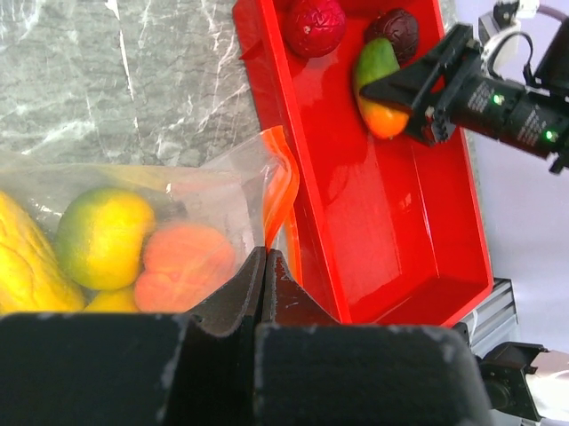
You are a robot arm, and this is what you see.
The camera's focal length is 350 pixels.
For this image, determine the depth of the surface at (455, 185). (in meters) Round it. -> 0.49 meters.
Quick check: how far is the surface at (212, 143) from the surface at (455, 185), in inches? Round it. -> Approximately 14 inches.
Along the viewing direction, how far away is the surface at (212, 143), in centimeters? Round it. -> 35 centimeters, roughly.
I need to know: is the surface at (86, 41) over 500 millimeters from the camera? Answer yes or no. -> No
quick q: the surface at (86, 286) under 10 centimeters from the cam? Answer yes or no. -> No
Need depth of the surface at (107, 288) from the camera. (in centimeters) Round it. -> I'd estimate 25 centimeters.
